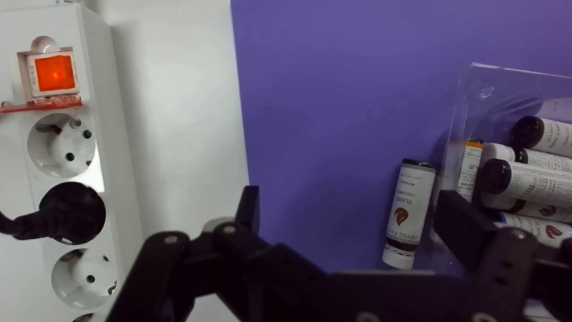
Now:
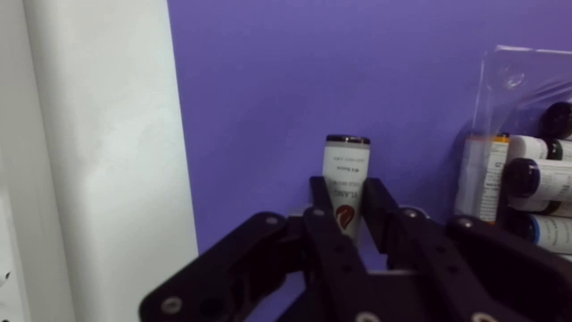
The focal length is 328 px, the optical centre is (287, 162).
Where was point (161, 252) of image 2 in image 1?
hidden
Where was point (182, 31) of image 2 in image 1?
[253, 62]
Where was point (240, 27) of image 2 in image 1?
[305, 57]
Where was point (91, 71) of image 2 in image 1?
[172, 100]
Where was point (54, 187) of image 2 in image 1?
[138, 206]
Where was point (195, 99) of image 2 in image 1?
[266, 122]
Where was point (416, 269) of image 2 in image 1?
on the gripper
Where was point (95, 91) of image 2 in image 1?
[175, 117]
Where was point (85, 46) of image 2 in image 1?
[167, 77]
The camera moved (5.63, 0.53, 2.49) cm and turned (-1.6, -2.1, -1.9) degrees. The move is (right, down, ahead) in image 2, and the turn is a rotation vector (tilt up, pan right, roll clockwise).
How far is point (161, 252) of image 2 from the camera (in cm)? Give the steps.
In image 1: hidden, so can't triangulate
Depth ≈ 23.1 cm
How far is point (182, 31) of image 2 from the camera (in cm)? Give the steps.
In image 1: (253, 62)
Lens distortion: small
Corrected for the turn = (253, 62) rotated by (1.6, 2.1, 1.9) degrees = (268, 51)
Shift in x = 268 − 182 = 86 px
Pixels from centre = 268 − 287 = -19 px
Depth = (focal length × move right − pixels from centre × move ahead) / shift = (328 × 5.63 − (-19) × 2.49) / 86 = (1846.64 − (-47.31)) / 86 = 1893.95 / 86 = 22.0 cm
